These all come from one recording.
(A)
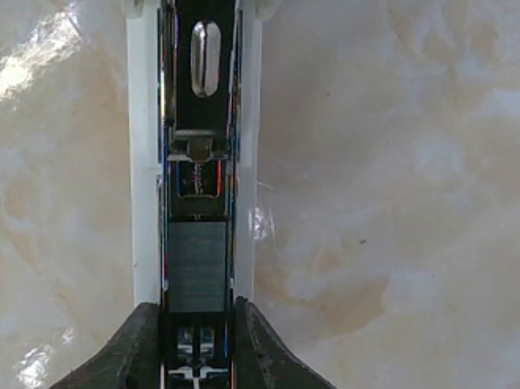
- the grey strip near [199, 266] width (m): 0.013
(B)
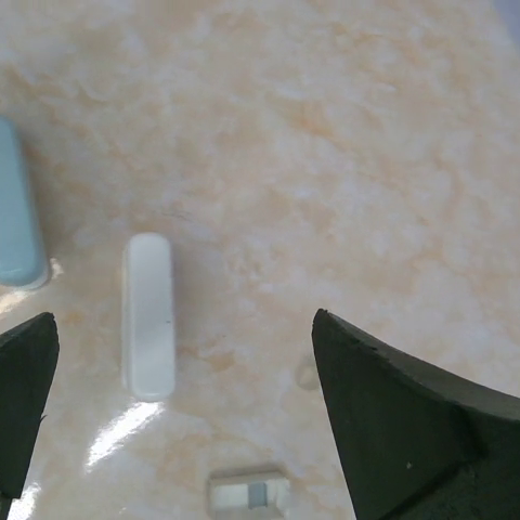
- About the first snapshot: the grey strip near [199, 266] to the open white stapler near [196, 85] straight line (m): 0.040
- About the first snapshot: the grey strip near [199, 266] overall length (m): 0.020
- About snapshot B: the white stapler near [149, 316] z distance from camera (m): 0.257
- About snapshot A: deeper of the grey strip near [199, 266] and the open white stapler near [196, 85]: grey strip
